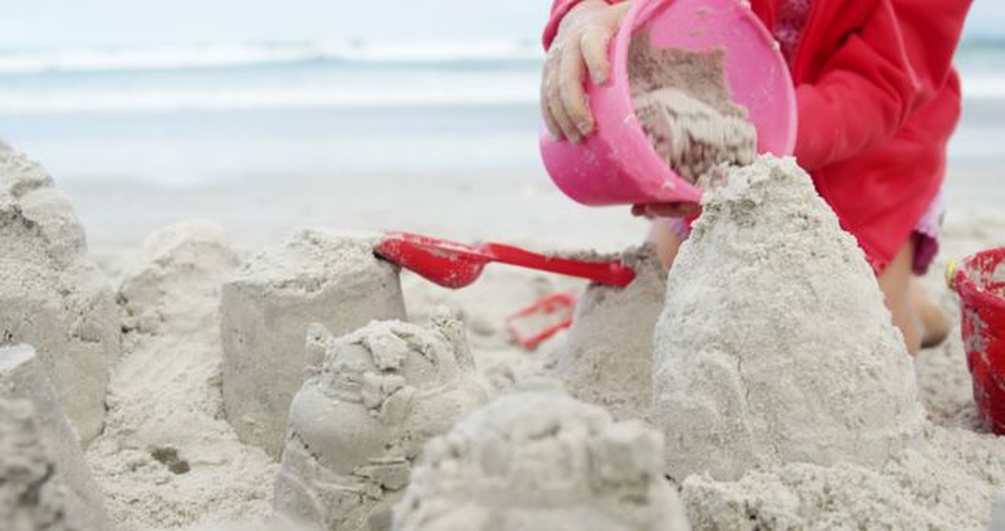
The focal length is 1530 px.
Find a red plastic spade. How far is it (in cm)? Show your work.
Pixel: (475, 260)
Endpoints: (374, 250), (632, 272)
Size in pixels = √((632 - 374)² + (272 - 250)²) = 259 px
True size ≈ 20.9 cm
Distance from the camera = focal length · true size / size in pixels = 1530 · 20.9 / 259 = 123.5 cm
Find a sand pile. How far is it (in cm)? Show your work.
Pixel: (776, 338)
Endpoints: (745, 168), (801, 461)
Size in pixels = √((801 - 745)² + (461 - 168)²) = 298 px
True size ≈ 19.2 cm
Distance from the camera = focal length · true size / size in pixels = 1530 · 19.2 / 298 = 98.6 cm
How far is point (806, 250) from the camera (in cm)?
100.0
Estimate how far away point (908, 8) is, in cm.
136.3
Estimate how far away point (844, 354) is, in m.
0.977
